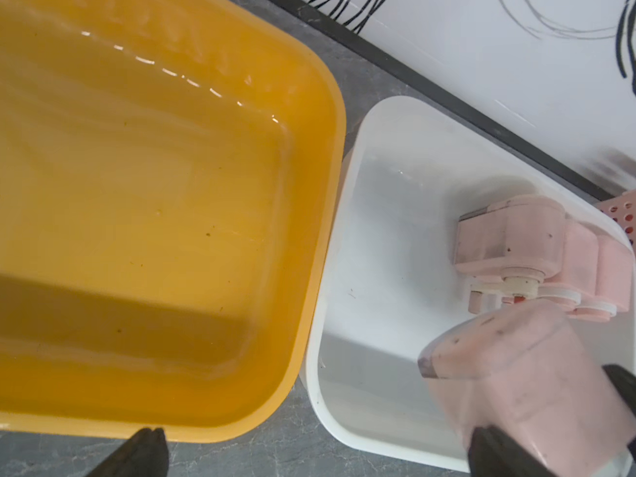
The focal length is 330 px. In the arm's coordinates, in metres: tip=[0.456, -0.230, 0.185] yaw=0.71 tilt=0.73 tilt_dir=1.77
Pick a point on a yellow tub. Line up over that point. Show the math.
Yellow tub: at (96, 135)
Where the gripper would land: (225, 359)
Error right in the image ≈ -0.097 m
Error up in the image ≈ 0.152 m
Image right, in the arm's axes = (cos(yaw), sin(yaw)) = (cos(0.71), sin(0.71)) = (0.758, 0.652)
Image up, in the arm's axes = (-sin(yaw), cos(yaw)) = (-0.652, 0.758)
Move = error right × image right + error up × image up = -0.097 × (0.758, 0.652) + 0.152 × (-0.652, 0.758) = (-0.173, 0.052) m
Goal = tip + move = (0.456, -0.230) + (-0.173, 0.052) = (0.283, -0.178) m
Distance to move = √((-0.173)² + 0.052²) = 0.181 m
Lined up already (within 0.02 m)? 0.181 ≥ 0.02, so no
